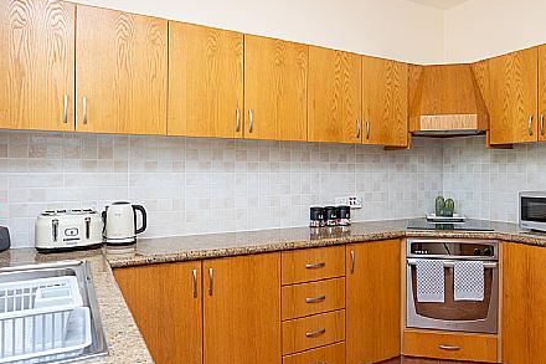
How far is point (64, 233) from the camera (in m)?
2.336
